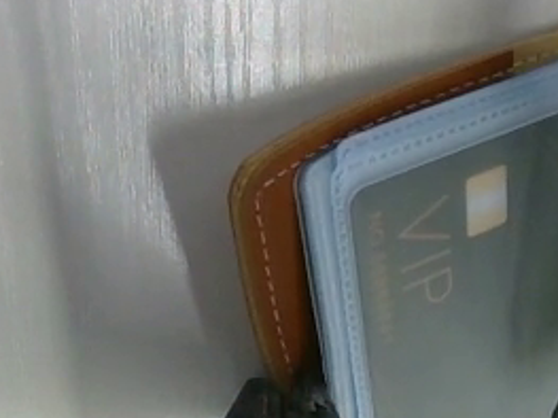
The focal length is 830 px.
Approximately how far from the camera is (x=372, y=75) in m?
0.135

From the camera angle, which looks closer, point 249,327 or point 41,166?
point 41,166

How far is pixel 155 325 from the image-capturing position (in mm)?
133

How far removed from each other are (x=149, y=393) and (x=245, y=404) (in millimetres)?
20

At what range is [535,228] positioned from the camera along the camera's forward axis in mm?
146

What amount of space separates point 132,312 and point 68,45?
0.138 feet

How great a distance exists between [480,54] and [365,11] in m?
0.022

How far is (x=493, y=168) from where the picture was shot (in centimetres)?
13.8

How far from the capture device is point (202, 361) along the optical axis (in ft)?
0.456

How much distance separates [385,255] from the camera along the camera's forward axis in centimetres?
13.2

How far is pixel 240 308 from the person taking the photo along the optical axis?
13.9cm

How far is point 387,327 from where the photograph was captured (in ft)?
0.446

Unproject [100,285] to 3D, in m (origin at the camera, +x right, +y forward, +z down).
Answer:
(-0.027, 0.127, 0.012)

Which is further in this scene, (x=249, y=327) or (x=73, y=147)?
(x=249, y=327)

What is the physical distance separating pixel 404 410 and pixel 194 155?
0.191ft

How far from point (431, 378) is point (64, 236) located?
0.068 metres

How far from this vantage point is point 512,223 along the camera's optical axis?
0.471ft

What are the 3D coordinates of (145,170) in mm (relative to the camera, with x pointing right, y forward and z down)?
(-20, 124, -5)

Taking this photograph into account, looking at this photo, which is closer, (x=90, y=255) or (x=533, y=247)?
(x=90, y=255)

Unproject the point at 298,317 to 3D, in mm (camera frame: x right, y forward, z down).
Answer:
(3, 130, 17)

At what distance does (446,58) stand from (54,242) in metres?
0.070
